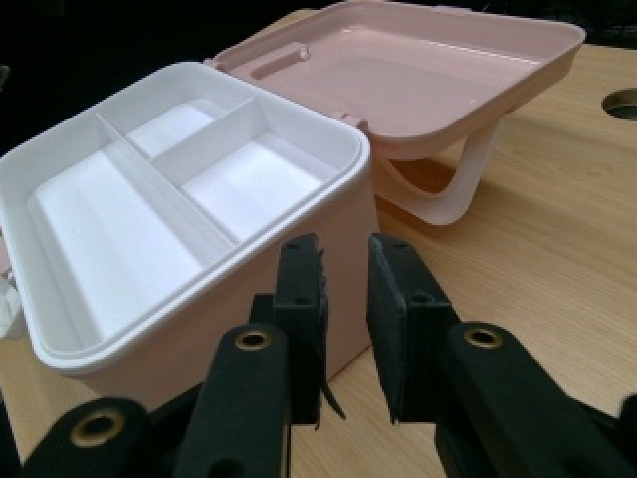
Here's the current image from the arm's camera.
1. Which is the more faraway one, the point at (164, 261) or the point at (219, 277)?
The point at (164, 261) is the farther one.
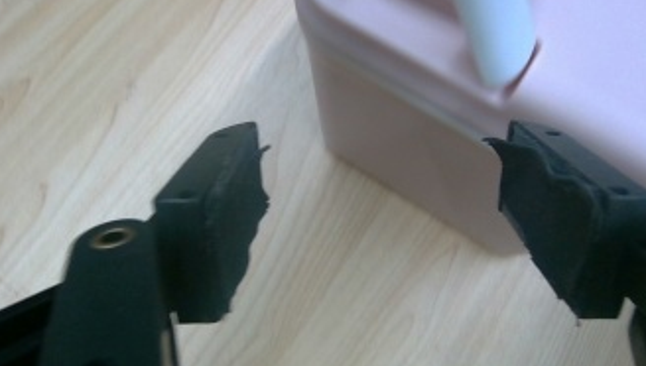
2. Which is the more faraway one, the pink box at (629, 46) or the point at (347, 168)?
The point at (347, 168) is the farther one.
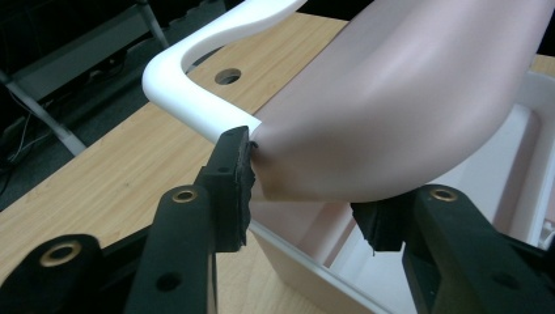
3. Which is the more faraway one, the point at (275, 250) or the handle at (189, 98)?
The point at (275, 250) is the farther one.
